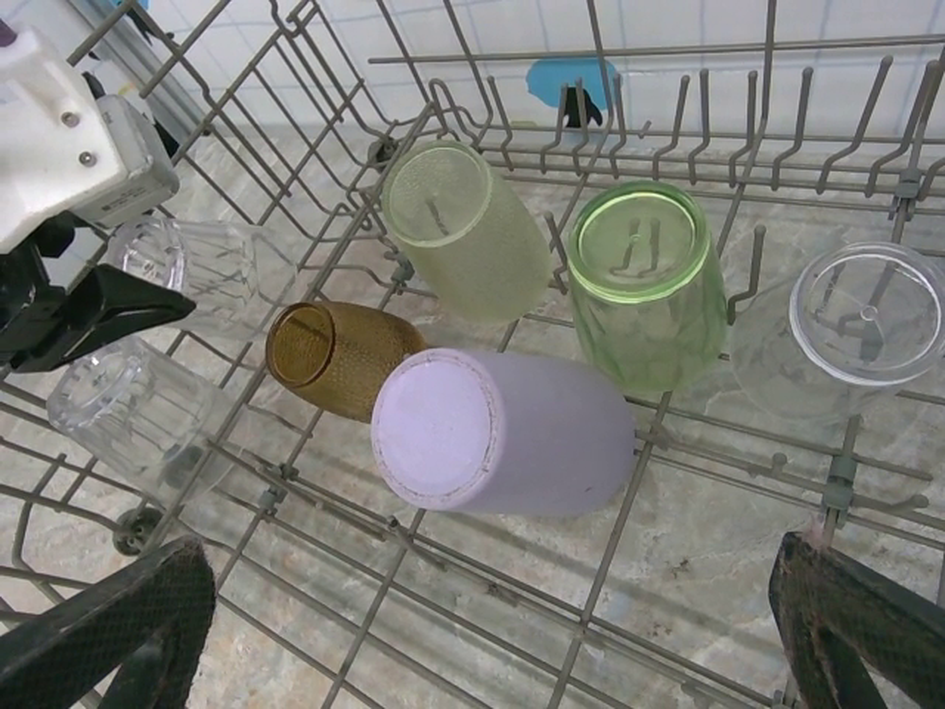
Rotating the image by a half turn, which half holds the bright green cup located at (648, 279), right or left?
Left
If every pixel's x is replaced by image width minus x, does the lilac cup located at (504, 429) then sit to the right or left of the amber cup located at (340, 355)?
Left
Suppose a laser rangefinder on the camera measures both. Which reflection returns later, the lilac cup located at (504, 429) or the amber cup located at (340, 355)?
The amber cup
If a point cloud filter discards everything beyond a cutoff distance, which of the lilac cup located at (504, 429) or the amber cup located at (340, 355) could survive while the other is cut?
The lilac cup
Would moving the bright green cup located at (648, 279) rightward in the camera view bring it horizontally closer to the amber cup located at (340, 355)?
No
